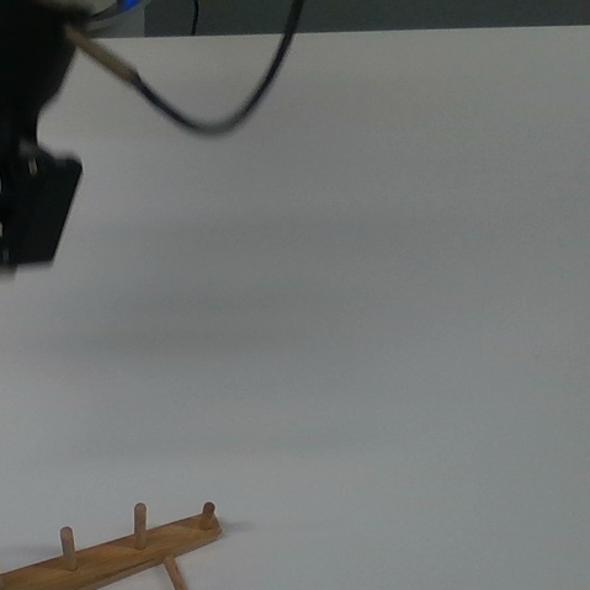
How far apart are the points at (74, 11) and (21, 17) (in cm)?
3.1
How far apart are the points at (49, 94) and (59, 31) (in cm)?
3.1
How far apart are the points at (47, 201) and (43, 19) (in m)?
0.083
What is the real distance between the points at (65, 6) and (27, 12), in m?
0.032
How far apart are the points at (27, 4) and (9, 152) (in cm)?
7.0
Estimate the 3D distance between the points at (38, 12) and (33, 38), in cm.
1.2
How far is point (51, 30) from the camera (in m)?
0.498
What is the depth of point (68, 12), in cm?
50.2
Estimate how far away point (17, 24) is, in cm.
48.9
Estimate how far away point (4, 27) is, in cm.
49.0
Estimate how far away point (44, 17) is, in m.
0.490
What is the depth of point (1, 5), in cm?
48.4
